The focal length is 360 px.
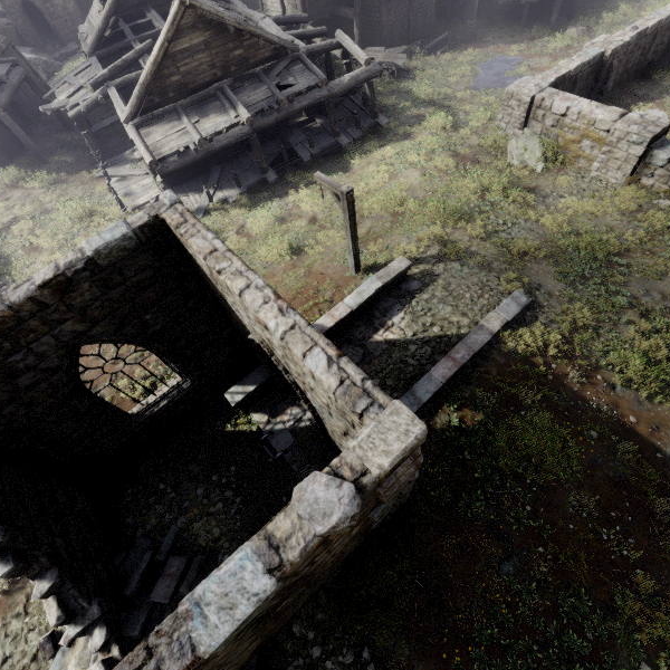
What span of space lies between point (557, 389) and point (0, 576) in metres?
11.1

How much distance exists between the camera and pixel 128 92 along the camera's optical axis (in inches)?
1002

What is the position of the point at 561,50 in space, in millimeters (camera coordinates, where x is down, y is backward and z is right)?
(-17794, -22484, 14124)

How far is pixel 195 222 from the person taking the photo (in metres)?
5.85

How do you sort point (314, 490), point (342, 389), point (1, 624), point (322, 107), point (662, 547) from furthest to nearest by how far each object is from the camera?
1. point (322, 107)
2. point (1, 624)
3. point (662, 547)
4. point (342, 389)
5. point (314, 490)

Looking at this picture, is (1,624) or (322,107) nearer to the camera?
(1,624)

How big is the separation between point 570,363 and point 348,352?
5473 mm

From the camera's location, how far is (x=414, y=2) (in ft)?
83.6

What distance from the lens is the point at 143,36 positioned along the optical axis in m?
20.0

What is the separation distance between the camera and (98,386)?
1111cm

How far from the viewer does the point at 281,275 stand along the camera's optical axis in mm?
13262

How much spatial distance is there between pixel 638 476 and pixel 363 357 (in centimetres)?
626

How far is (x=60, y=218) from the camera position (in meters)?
16.5

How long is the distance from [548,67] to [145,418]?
2773 cm

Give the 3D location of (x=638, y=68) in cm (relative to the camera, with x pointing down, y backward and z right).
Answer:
(-1353, -1836, 1537)

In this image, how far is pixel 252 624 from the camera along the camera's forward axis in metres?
3.79

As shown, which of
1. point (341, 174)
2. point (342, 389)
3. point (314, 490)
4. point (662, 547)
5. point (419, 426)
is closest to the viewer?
point (314, 490)

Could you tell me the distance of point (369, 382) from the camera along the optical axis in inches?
157

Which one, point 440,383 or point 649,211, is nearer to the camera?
point 440,383

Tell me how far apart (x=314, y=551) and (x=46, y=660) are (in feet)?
24.7

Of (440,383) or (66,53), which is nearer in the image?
(440,383)

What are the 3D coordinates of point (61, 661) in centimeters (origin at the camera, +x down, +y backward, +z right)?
(625, -680, -523)

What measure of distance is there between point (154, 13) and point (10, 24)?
72.1ft
